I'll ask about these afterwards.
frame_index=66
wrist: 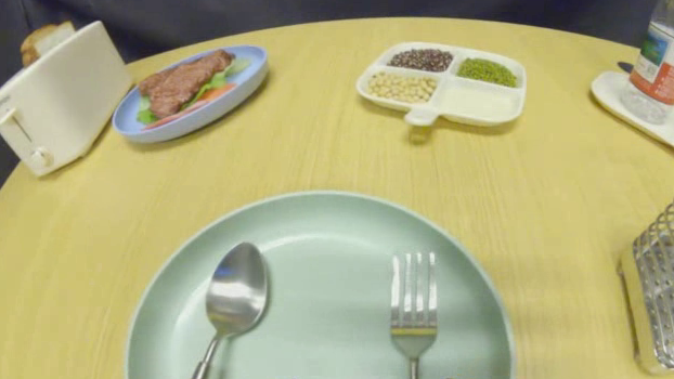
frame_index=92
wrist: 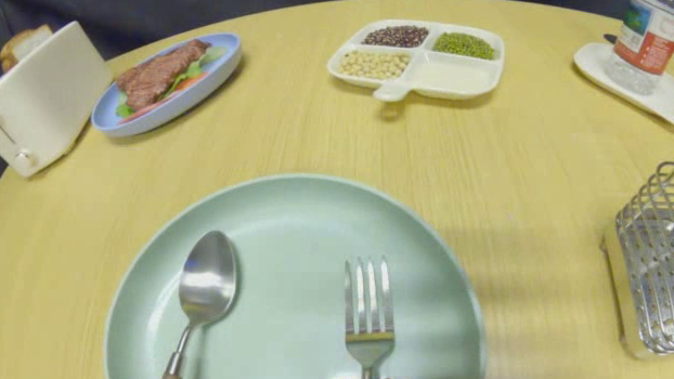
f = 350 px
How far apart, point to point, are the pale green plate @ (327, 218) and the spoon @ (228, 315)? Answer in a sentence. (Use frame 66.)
Measured point to point, the pale green plate @ (327, 218) and the spoon @ (228, 315) are 8.8 cm apart.

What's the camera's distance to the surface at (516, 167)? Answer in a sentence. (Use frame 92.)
In camera coordinates, the surface at (516, 167) has a depth of 21.8 cm.

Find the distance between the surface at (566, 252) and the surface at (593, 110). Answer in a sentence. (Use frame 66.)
Between the surface at (566, 252) and the surface at (593, 110), the distance is 22.4 cm.

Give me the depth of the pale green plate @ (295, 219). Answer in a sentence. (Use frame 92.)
The camera depth at the pale green plate @ (295, 219) is 20.6 cm.

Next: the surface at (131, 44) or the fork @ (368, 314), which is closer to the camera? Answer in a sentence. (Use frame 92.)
Comparing how far the surface at (131, 44) and the fork @ (368, 314) are from the camera, the nearer is the fork @ (368, 314).

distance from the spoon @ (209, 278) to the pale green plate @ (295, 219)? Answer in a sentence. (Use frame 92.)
Taking depth into account, the spoon @ (209, 278) and the pale green plate @ (295, 219) are 6.5 cm apart.

